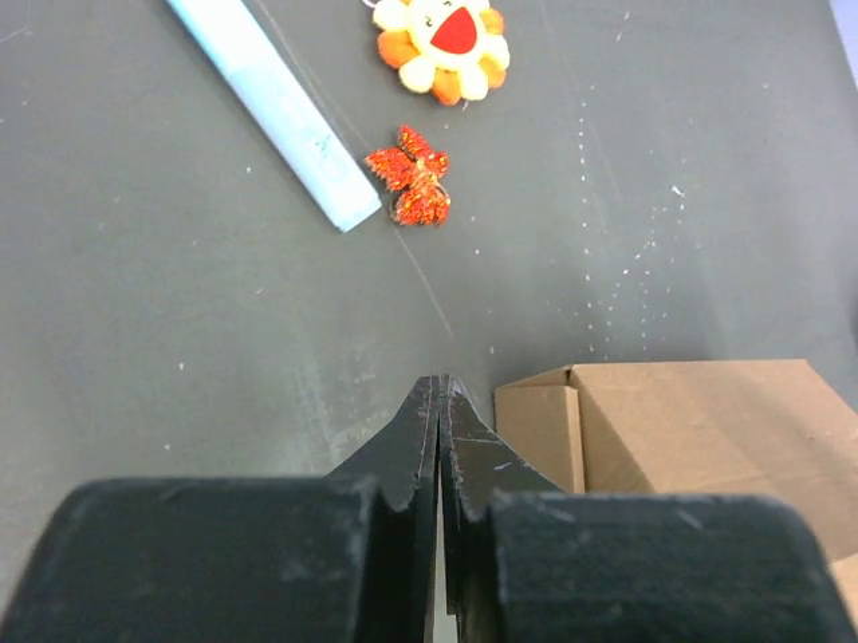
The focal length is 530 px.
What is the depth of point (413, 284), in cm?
23.3
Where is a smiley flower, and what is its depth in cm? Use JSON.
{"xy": [445, 46], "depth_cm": 23.9}
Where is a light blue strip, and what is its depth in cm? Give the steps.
Pixel: (221, 26)
Endpoints: (255, 118), (299, 85)
Apparent size = √((299 − 255)² + (118 − 85)²) = 55 px
Physical size ≈ 2.2 cm
Depth = focal length × physical size ÷ apparent size = 530 × 2.2 ÷ 55 = 21.2 cm
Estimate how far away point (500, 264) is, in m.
0.258
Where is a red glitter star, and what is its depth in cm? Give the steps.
Pixel: (412, 168)
Endpoints: (398, 142), (439, 225)
Apparent size = √((439 − 398)² + (225 − 142)²) = 93 px
Physical size ≈ 4.1 cm
Depth = focal length × physical size ÷ apparent size = 530 × 4.1 ÷ 93 = 23.4 cm
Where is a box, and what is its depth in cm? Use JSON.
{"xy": [677, 427], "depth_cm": 19.9}
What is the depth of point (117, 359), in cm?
17.4
